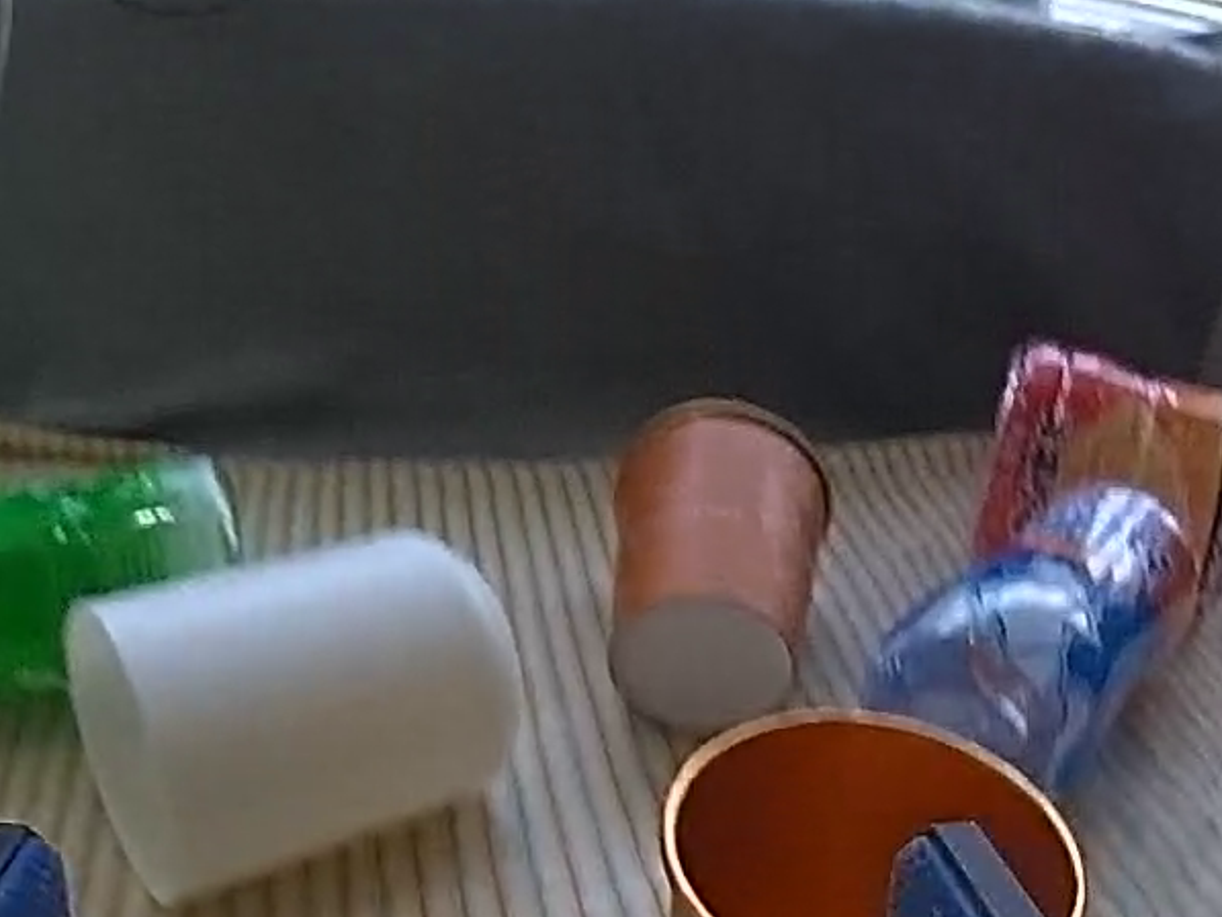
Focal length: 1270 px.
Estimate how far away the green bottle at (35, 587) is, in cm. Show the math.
Physical size: about 6.1 cm
Edge pixels: (17, 484), (56, 699)
Size in the image = sqrt((56 - 17)^2 + (699 - 484)^2) = 219 px
Depth = focal length * physical size / size in the image = 1270 * 6.1 / 219 = 35.4 cm
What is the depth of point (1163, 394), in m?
0.397
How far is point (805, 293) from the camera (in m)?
0.556
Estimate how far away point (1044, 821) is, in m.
0.200
